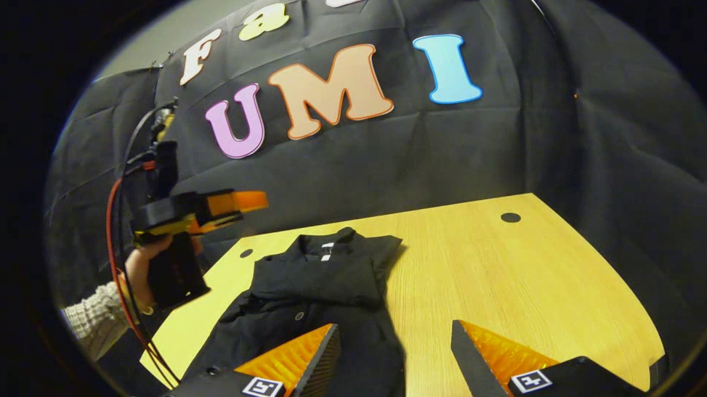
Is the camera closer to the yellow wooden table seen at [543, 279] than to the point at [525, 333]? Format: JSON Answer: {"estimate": false}
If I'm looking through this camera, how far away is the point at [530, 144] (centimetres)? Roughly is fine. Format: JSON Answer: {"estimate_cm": 62}
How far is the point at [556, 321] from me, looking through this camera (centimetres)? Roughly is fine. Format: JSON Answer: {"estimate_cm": 19}
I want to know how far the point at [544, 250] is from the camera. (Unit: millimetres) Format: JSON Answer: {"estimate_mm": 339}
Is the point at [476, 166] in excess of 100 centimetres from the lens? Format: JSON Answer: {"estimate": false}
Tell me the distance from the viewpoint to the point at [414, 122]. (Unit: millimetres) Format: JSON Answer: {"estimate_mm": 683}
